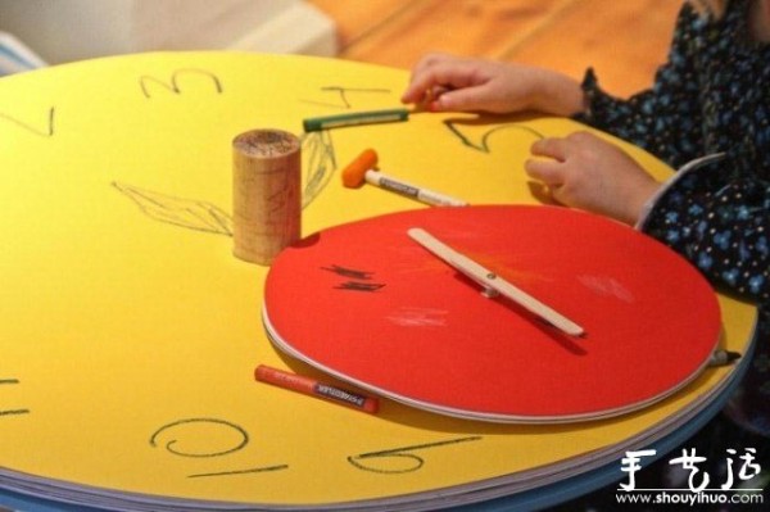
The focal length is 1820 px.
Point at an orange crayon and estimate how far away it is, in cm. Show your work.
Position in the image: (316, 389)
Opposite edges: (254, 371), (379, 407)
Apparent size = √((379 − 254)² + (407 − 371)²) = 130 px
Physical size ≈ 6.2 cm
Distance from the camera = focal length × physical size ÷ apparent size = 1820 × 6.2 ÷ 130 = 86.8 cm
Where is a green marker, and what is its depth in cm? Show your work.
Position in the image: (356, 119)
Opposite edges: (303, 125), (408, 113)
Apparent size = √((408 − 303)² + (125 − 113)²) = 106 px
Physical size ≈ 6.5 cm
Distance from the camera = focal length × physical size ÷ apparent size = 1820 × 6.5 ÷ 106 = 111.6 cm
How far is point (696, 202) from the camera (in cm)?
103.2
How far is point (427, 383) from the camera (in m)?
0.86
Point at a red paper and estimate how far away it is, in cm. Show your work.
Position in the image: (484, 338)
Opposite edges: (265, 299), (719, 326)
Apparent size = √((719 − 265)² + (326 − 299)²) = 455 px
Physical size ≈ 22.9 cm
Distance from the camera = focal length × physical size ÷ apparent size = 1820 × 22.9 ÷ 455 = 91.6 cm
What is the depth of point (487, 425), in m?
0.86
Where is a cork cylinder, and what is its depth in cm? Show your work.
Position in the image: (266, 194)
Opposite edges: (262, 263), (268, 130)
Apparent size = √((268 − 262)² + (263 − 130)²) = 133 px
Physical size ≈ 7.1 cm
Distance from the camera = focal length × physical size ÷ apparent size = 1820 × 7.1 ÷ 133 = 97.2 cm
